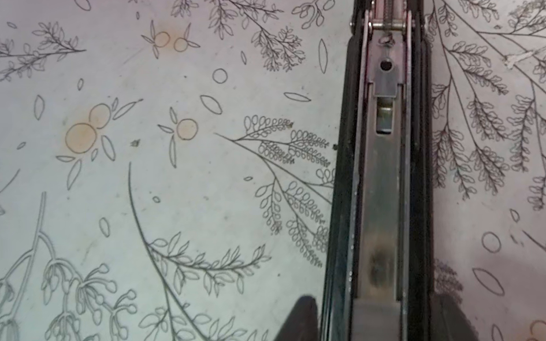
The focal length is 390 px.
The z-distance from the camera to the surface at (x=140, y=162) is 0.167 m.
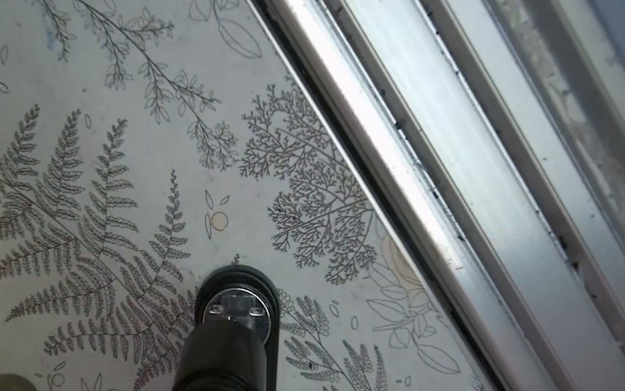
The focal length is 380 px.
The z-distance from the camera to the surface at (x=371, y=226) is 0.169 m.
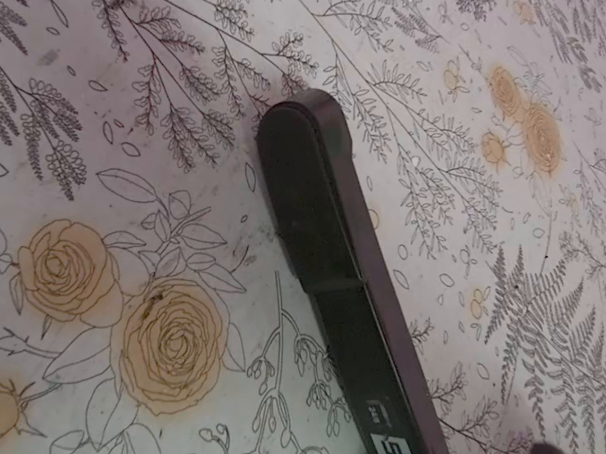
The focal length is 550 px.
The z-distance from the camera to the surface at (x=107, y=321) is 0.165 m.
